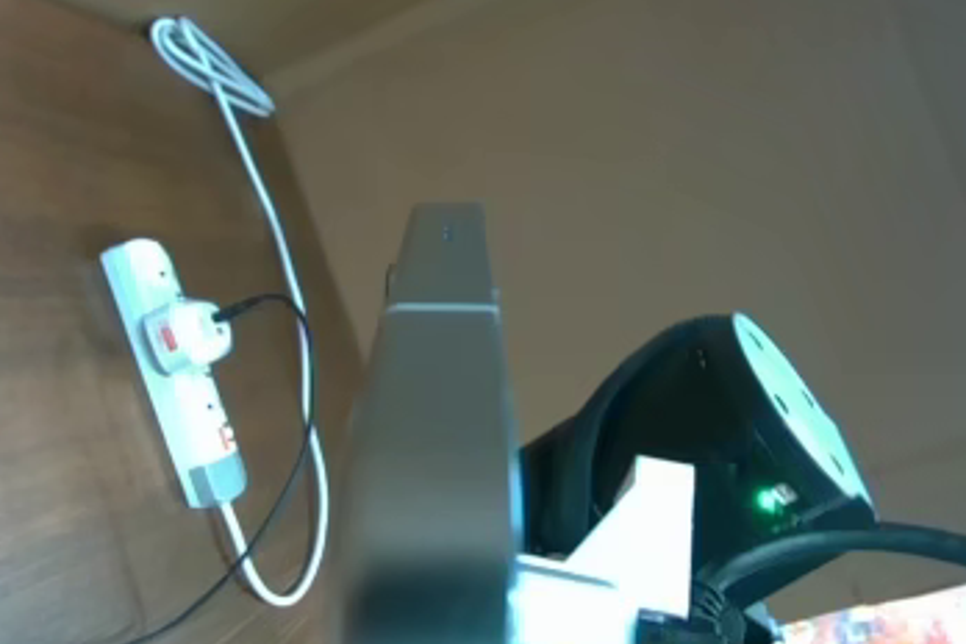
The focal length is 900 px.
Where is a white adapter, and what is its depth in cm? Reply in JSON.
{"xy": [179, 342], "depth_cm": 62.5}
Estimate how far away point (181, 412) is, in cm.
65.0
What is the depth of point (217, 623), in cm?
64.1
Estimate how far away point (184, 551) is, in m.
0.63
